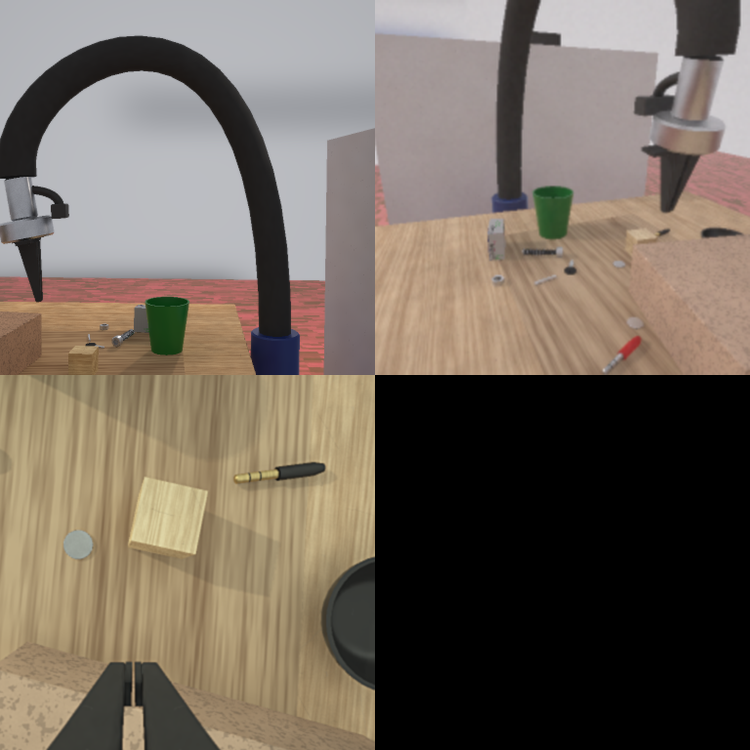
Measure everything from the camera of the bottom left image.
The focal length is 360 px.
what is distance of the spot at x=206, y=453 to the camera
Close to 9.9 inches.
I'd like to know the distance between the plug @ x=283, y=472 and the block @ x=168, y=518.
I get 3.7 inches.
i need the depth for the plug @ x=283, y=472
Depth: 9.9 inches.
If you measured straight from the spot at x=200, y=575 to the coin @ x=78, y=545 with a ruler, what would you get?
Best guess: 3.4 inches.
Ranking the spot at x=200, y=575 and the block @ x=168, y=518 by distance from the camera, which comes out farther?
The spot at x=200, y=575 is farther.
Where along the depth axis is the spot at x=350, y=723, counting from the camera?
It's about 10.3 inches away.
